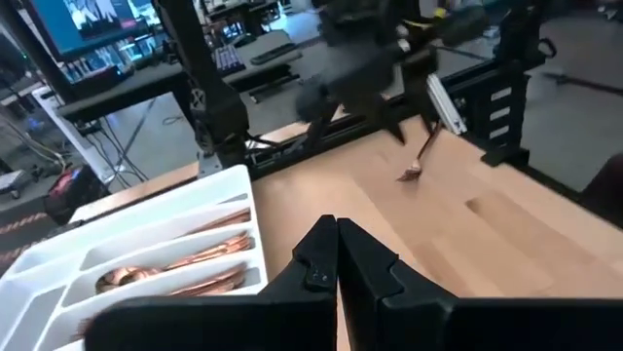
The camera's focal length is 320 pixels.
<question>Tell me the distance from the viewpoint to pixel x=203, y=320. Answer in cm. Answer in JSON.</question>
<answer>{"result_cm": 3.6}</answer>
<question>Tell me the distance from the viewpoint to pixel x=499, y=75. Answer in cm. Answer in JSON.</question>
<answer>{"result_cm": 61.5}</answer>
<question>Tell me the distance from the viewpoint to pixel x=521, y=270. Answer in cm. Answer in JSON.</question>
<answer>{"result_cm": 30.7}</answer>
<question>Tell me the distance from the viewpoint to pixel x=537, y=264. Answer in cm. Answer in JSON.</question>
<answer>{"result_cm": 30.7}</answer>
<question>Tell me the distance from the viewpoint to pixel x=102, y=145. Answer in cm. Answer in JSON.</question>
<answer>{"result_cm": 303.8}</answer>
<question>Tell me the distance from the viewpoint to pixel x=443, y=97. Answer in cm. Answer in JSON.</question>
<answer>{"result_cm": 54.0}</answer>
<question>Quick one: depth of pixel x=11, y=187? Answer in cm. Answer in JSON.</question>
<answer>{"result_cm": 332.7}</answer>
